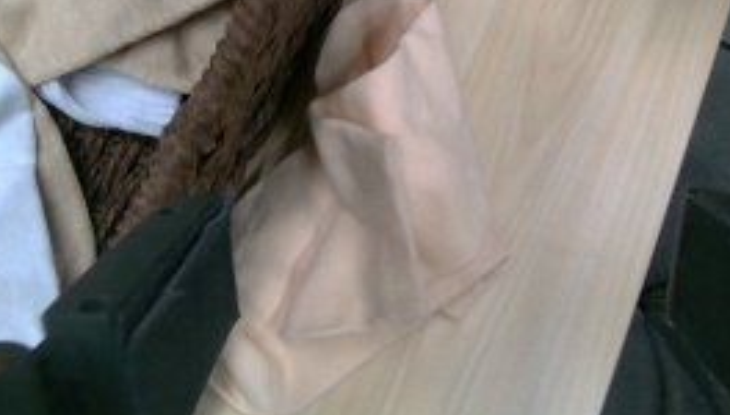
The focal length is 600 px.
[request] Judging from the image, how far is point column 291, row 89 from point column 123, row 164?
A. 2.7 inches
B. 1.4 inches
[reply] A
[request] camera distance: point column 1, row 242 less than point column 673, row 89?
A. Yes
B. No
[reply] A
[request] Work out how far point column 371, row 222 is from the camera's viewpoint.
A. 9.2 inches
B. 4.3 inches
C. 2.0 inches
D. 19.6 inches
[reply] A
[request] Give an estimate of the distance between point column 651, row 145 and point column 673, row 89.
A. 0.6 inches
B. 1.2 inches
[reply] B
[request] Please compute the straight-line distance between point column 1, row 242 and point column 371, row 222.
A. 10.4 inches
B. 4.9 inches
C. 1.1 inches
D. 2.3 inches
[reply] B
